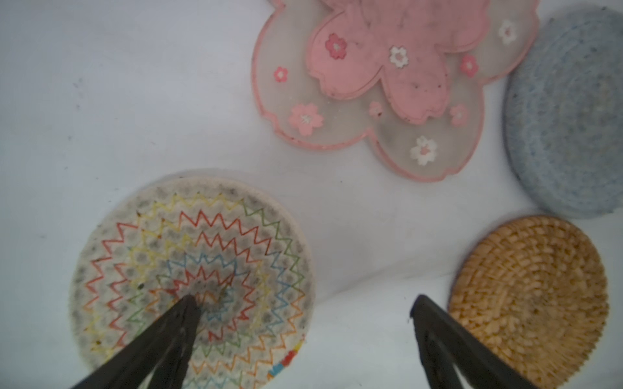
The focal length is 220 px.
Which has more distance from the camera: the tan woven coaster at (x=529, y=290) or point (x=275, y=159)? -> the tan woven coaster at (x=529, y=290)
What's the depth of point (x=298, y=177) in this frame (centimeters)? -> 10.4cm
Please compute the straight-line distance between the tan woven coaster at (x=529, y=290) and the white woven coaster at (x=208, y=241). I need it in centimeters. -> 17.9cm
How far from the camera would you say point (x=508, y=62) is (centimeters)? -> 11.5cm
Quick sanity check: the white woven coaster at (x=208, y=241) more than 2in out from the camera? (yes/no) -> yes
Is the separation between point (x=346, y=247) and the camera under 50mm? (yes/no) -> no
